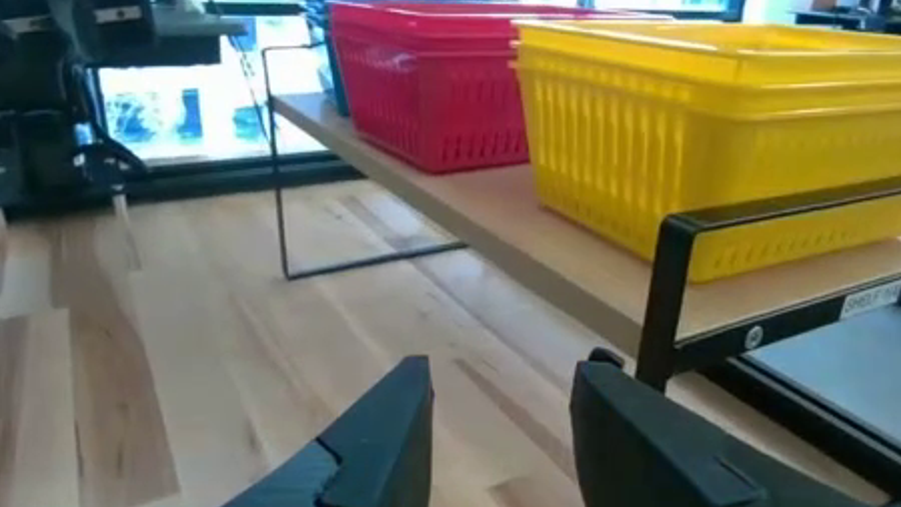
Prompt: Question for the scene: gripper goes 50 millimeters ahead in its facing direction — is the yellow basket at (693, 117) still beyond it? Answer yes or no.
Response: Yes

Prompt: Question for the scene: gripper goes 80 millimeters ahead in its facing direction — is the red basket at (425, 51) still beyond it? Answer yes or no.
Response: Yes

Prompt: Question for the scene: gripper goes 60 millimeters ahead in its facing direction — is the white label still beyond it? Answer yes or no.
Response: Yes

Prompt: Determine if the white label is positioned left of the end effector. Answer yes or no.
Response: No

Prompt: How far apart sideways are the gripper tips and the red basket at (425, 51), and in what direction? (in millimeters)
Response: left by 19

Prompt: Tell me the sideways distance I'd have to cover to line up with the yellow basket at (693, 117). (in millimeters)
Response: right by 60

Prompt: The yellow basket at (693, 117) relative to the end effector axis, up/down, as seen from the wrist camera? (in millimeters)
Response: up by 32

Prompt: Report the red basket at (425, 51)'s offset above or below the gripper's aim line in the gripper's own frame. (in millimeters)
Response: up by 46

